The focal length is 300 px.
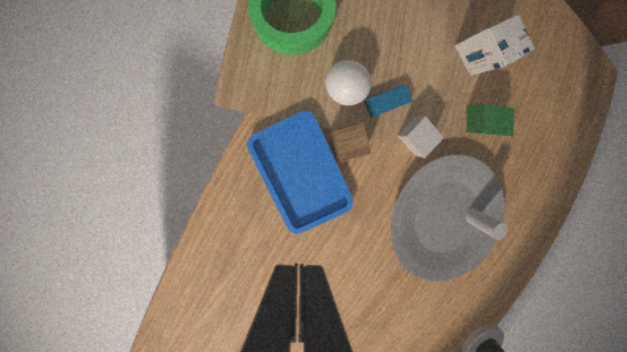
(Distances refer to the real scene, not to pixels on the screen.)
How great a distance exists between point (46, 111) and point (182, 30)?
0.81 m

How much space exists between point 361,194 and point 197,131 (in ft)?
2.79

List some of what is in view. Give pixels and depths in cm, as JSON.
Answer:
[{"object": "tray", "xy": [300, 172], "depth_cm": 40.2}, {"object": "cylinder", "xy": [486, 223], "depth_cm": 36.5}, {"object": "block", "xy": [420, 136], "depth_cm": 36.6}, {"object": "ball", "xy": [347, 82], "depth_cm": 33.4}, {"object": "cube", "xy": [350, 141], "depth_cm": 36.3}, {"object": "plate", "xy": [441, 218], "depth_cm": 41.9}]

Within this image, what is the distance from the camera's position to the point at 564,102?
0.40 meters

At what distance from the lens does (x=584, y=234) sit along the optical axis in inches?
48.14

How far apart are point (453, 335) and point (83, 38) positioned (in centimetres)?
165.4

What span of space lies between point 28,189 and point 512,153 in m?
1.92

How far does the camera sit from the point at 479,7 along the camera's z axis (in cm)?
37.5

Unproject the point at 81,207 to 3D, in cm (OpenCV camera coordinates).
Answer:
(-106.5, 15.0, 110.0)

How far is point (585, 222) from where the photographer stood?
1.21 metres

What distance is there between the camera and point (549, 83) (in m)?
0.40

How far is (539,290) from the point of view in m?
1.26

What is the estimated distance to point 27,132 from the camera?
1029mm

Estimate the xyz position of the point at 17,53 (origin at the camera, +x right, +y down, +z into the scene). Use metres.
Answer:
(-1.560, -0.655, 0.955)

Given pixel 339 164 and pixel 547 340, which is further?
pixel 547 340

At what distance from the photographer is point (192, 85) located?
1.04m
